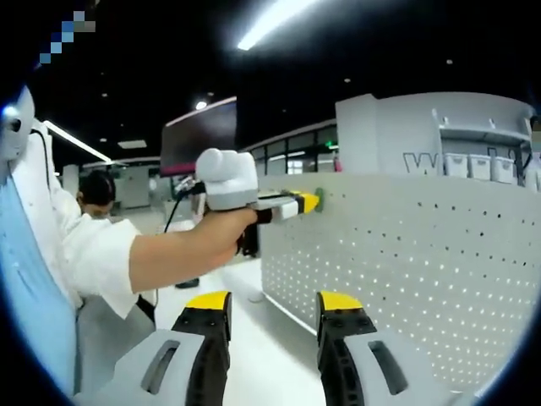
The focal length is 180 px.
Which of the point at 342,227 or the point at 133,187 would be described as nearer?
the point at 342,227

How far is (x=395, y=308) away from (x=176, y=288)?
2.094 ft

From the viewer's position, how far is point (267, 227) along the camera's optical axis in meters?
0.476

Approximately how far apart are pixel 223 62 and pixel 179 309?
2.525 m

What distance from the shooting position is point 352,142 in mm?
2554

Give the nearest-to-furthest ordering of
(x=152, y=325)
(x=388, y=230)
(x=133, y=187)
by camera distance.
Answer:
(x=388, y=230)
(x=152, y=325)
(x=133, y=187)

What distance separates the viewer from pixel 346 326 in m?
0.060

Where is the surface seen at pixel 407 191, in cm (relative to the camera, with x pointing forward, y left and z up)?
(19.0, -17.8, 2.3)

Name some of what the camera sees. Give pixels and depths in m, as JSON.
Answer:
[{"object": "green hook", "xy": [320, 194], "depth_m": 0.314}, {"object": "white table", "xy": [253, 326], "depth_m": 0.385}, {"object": "mounting plate", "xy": [406, 245], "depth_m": 0.194}, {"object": "dark monitor", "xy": [201, 131], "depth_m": 0.777}]

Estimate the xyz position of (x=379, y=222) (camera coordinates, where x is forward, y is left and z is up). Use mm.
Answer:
(228, -155, -19)

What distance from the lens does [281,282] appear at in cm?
44.7

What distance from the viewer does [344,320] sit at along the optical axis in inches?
2.49

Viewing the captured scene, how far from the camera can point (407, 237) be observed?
0.193 meters

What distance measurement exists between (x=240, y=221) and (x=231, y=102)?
0.719 m

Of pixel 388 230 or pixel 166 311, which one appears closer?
pixel 388 230

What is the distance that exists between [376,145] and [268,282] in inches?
103.16

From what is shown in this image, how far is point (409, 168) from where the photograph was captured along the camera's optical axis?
2.000 meters

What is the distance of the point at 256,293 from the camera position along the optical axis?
0.538m
